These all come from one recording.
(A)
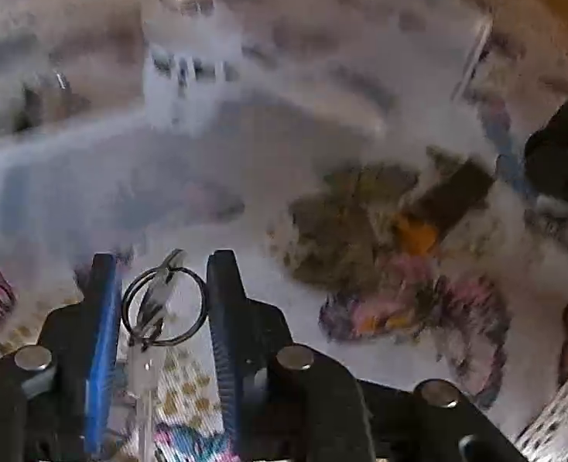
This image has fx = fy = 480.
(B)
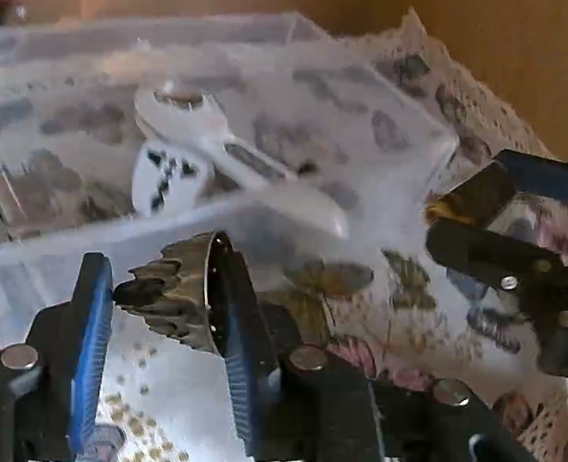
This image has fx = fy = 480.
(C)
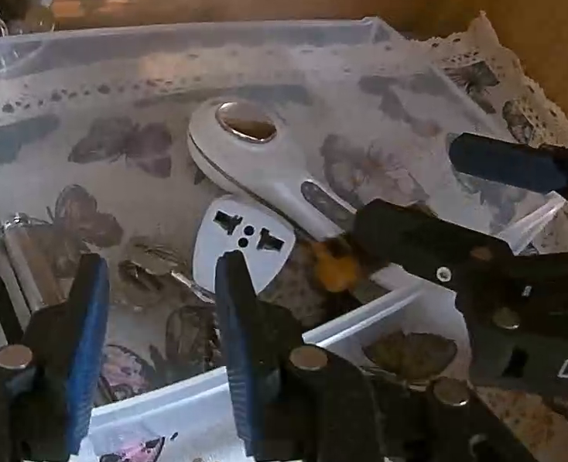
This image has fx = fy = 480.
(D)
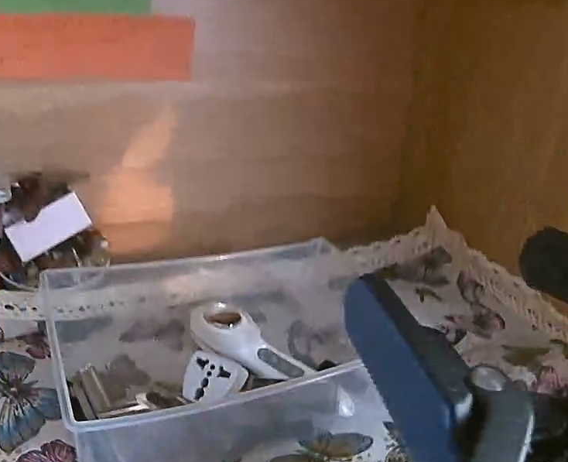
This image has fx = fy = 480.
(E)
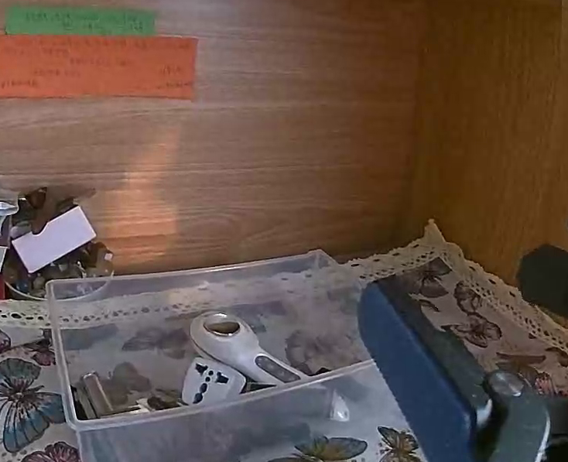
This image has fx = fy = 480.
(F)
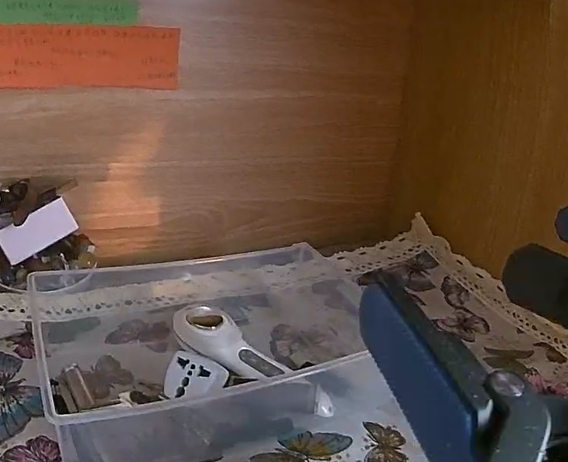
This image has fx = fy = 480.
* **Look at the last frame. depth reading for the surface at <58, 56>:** 378 millimetres.
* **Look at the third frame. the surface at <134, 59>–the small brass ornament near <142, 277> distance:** 133 millimetres.
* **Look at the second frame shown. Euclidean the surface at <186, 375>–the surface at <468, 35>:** 418 millimetres.
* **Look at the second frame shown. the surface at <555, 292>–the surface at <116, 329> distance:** 174 millimetres.
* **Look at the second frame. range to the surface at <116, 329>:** 196 millimetres.
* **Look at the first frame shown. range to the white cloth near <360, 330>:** 182 millimetres.
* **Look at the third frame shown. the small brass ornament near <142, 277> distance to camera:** 193 millimetres.
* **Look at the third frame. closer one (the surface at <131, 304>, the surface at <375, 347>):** The surface at <131, 304>.
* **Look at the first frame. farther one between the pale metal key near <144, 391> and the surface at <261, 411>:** The pale metal key near <144, 391>.
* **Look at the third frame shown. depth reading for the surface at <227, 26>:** 215 millimetres.
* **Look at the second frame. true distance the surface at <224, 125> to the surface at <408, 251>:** 139 millimetres.
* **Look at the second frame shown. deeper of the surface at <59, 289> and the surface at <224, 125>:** The surface at <224, 125>.
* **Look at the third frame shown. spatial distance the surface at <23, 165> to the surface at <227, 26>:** 123 millimetres.
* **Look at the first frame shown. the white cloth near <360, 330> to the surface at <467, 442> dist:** 114 millimetres.
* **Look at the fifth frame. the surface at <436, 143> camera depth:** 581 millimetres.
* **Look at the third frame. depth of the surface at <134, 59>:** 250 millimetres.
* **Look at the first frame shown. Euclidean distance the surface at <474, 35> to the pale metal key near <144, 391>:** 216 millimetres.
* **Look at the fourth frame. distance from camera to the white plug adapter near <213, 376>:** 310 millimetres.
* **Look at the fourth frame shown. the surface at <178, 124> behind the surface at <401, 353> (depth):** 362 millimetres.
